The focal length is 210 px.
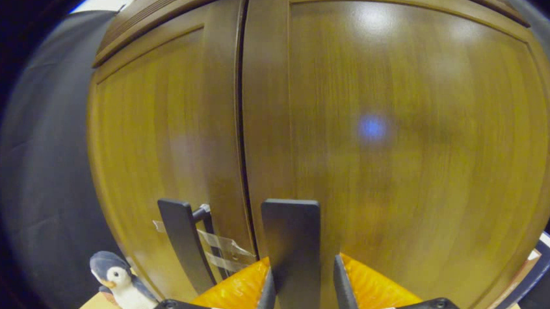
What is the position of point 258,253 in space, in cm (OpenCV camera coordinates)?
(-1.5, 8.8, 14.8)

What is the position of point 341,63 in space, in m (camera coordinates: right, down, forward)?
(0.035, -0.060, 0.104)

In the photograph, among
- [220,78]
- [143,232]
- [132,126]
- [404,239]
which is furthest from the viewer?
[143,232]

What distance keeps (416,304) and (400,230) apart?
0.214 feet

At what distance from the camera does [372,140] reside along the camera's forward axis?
0.11 metres

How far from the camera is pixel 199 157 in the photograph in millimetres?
148

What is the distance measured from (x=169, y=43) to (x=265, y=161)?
151 millimetres

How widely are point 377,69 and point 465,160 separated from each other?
81 mm

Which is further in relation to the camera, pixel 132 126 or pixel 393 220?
pixel 132 126

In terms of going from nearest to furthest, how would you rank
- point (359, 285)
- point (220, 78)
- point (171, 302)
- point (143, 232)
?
point (171, 302)
point (359, 285)
point (220, 78)
point (143, 232)

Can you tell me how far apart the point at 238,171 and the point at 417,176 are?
0.11m

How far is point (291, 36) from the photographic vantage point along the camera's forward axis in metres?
0.11

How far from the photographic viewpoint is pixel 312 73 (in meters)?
0.11

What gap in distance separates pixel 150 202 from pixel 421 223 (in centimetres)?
23.4

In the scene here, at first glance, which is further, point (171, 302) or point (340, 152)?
point (340, 152)

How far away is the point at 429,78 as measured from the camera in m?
0.09

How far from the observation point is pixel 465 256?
0.09m

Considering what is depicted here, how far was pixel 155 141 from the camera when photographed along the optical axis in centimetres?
16.1

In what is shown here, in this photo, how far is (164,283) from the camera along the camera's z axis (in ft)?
0.75

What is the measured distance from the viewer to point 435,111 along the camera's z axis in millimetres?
90

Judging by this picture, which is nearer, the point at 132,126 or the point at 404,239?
the point at 404,239

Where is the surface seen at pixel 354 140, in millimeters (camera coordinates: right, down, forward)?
(44, -9, 109)

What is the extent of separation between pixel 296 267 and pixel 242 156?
0.287 ft
